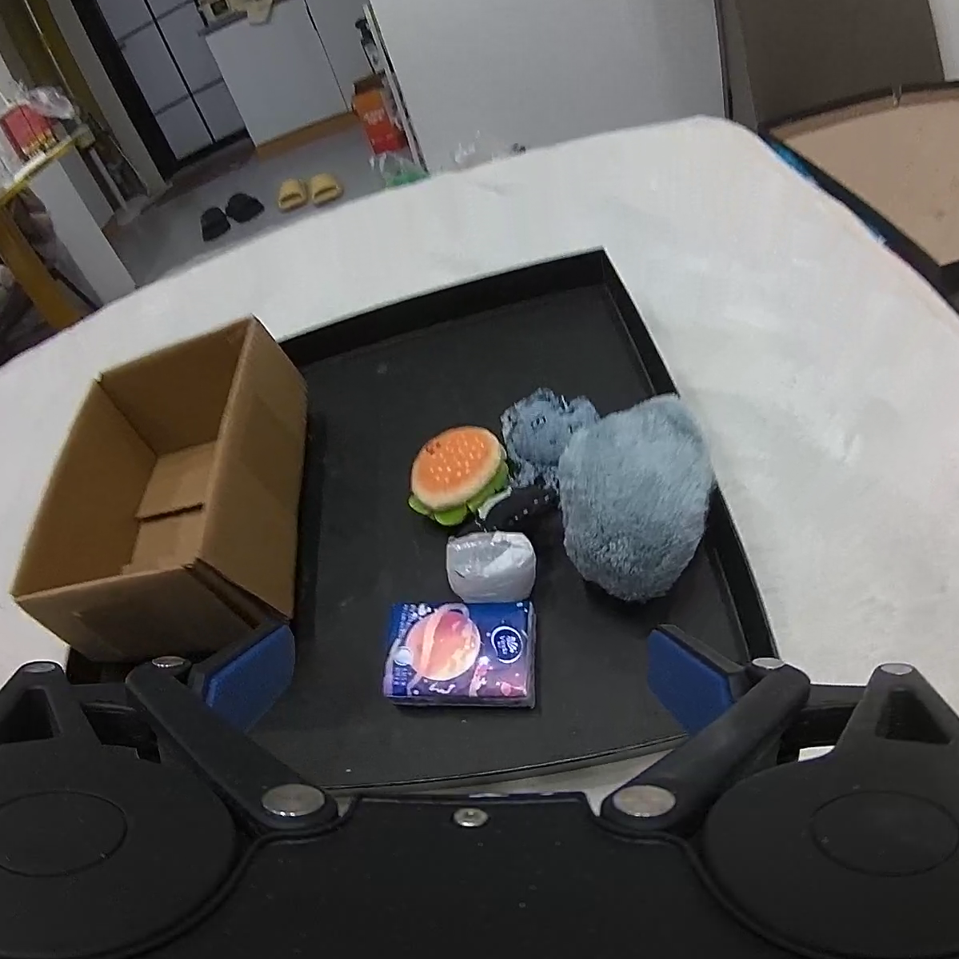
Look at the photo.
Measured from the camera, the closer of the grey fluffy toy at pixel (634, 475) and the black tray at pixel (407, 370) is the grey fluffy toy.
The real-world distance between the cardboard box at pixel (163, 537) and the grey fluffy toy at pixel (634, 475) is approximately 32 cm.
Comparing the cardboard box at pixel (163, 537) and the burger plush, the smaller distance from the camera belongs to the burger plush.
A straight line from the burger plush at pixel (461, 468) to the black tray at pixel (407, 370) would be 13 cm long.
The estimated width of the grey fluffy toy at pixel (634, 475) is 7 cm.
